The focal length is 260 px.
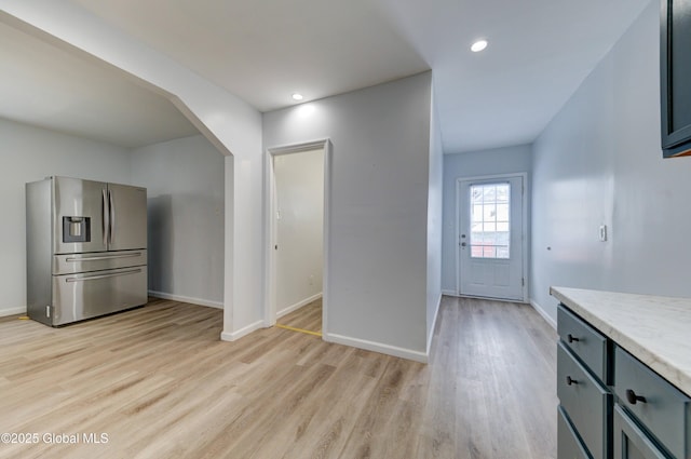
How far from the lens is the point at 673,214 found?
4.61ft

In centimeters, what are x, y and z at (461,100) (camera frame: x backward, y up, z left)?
(-292, 146, -132)

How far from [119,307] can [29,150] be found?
2524 millimetres

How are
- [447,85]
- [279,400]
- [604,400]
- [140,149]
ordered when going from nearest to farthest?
[604,400], [279,400], [447,85], [140,149]

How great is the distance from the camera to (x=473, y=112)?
3.20m

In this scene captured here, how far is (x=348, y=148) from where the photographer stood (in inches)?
104

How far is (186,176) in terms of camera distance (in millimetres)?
4113

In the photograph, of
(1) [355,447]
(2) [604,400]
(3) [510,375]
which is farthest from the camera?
(3) [510,375]

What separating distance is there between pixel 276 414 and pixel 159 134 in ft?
13.9

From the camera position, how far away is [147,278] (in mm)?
4152

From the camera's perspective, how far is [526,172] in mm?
4309

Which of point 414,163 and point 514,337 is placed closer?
point 414,163

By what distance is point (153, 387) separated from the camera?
192 cm

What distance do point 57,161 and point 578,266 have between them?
686 cm

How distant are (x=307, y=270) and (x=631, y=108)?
3.81 m

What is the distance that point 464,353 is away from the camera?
98.1 inches

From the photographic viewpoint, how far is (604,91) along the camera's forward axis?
2121mm

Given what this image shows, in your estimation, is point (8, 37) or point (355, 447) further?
point (8, 37)

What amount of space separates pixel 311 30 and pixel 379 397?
2691 millimetres

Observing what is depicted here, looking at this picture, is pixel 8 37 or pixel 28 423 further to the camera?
pixel 8 37

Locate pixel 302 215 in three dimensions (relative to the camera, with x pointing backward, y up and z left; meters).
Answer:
(-4.01, 0.22, 0.67)

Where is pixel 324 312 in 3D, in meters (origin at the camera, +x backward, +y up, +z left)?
(-2.74, -0.89, 0.23)

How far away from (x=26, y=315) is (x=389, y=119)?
5272mm
